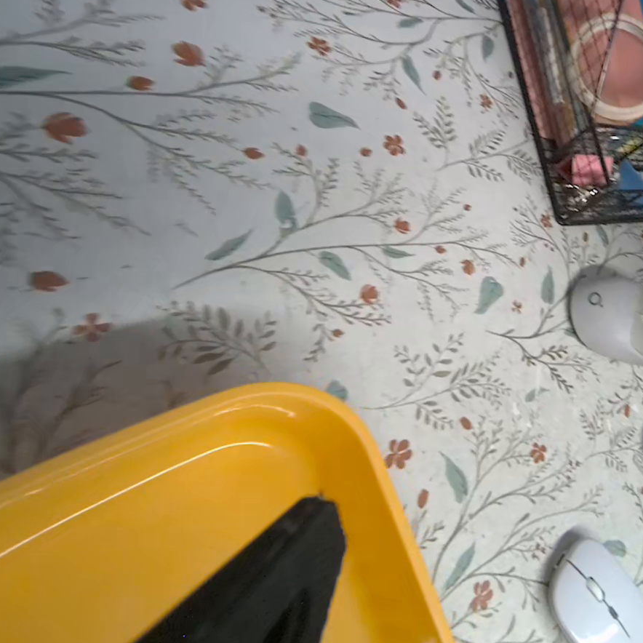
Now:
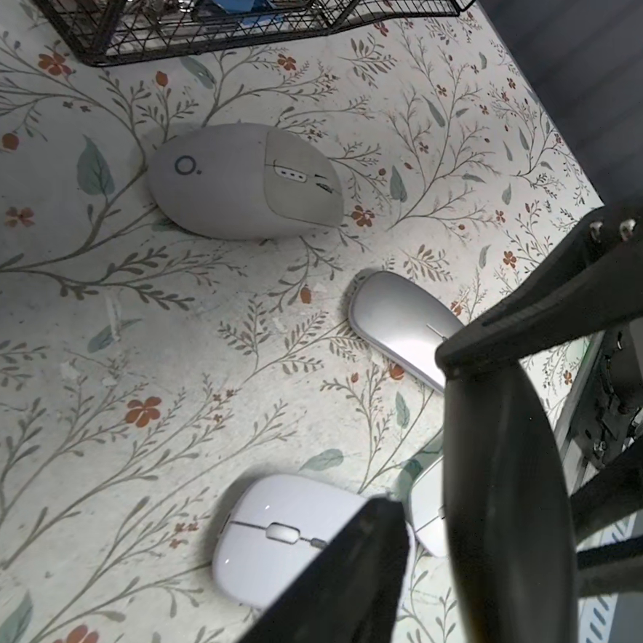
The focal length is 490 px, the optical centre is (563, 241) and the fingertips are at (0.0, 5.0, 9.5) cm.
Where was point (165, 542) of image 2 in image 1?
[530, 551]
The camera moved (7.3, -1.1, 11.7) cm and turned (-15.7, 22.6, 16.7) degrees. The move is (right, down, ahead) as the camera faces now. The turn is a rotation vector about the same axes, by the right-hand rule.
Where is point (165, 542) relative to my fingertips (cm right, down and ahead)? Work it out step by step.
Same point in image 1: (530, 551)
Lens distortion: small
With the camera's turn undone = (530, 551) rotated by (15.7, -22.6, -16.7) degrees = (411, 426)
Disparity in x = 411 − 165 = 246 px
Pixels from centre = 411 − 563 = -152 px
Depth = (focal length × move right − pixels from centre × move ahead) ÷ disparity = (490 × 7.3 − (-152) × 11.7) ÷ 246 = (3577 − (-1778.4)) ÷ 246 = 5355.4 ÷ 246 = 21.8 cm
Right of the camera ≈ -17.8 cm
Down from the camera ≈ 12.5 cm
Offset = (right, down, depth) − fingertips = (-17.8, 12.5, 21.8) − (0.0, 5.0, 9.5) = (-17.8, 7.5, 12.3) cm
Would the fingertips close on that exact spot? no
